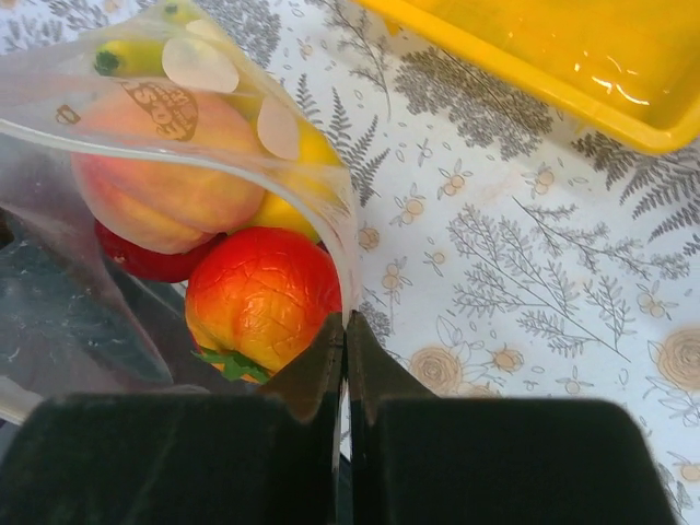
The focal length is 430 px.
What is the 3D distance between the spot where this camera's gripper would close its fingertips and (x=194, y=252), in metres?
0.083

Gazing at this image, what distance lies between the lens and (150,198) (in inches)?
6.35

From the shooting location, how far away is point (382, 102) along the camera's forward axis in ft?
1.090

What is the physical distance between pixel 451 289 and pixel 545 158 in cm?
11.4

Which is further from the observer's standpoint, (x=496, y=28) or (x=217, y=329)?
(x=496, y=28)

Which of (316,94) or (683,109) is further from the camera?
(316,94)

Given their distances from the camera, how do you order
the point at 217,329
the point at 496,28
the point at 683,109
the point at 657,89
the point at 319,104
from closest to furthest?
the point at 217,329, the point at 683,109, the point at 657,89, the point at 496,28, the point at 319,104

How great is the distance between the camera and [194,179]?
16.2 cm

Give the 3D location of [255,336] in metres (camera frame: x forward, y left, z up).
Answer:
(0.160, 0.035, -0.026)

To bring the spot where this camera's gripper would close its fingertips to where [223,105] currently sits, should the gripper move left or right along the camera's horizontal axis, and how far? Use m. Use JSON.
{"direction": "left", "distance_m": 0.046}

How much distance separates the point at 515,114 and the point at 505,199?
2.38 inches

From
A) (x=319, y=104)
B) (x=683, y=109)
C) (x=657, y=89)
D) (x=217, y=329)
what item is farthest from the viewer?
(x=319, y=104)

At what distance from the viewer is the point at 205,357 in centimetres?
17.6

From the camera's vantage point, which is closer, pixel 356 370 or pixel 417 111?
pixel 356 370

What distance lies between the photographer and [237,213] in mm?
178

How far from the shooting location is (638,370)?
11.44 inches

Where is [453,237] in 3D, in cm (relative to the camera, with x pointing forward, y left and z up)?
(32.2, -7.7, 2.2)

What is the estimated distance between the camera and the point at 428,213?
0.327 metres

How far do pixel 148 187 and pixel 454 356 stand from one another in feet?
0.817

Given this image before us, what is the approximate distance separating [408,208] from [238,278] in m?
0.195

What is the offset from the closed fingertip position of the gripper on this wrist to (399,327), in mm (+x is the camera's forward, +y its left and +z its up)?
(190, -40, -28)

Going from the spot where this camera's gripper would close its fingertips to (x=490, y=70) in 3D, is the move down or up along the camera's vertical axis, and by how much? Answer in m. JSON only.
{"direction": "up", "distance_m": 0.137}

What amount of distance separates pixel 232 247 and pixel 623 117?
217 mm

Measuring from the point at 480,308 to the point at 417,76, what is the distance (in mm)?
181

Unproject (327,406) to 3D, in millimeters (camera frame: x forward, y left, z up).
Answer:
(73, 4, -24)

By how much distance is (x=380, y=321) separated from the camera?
0.344 metres

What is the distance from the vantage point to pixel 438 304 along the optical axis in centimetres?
32.9
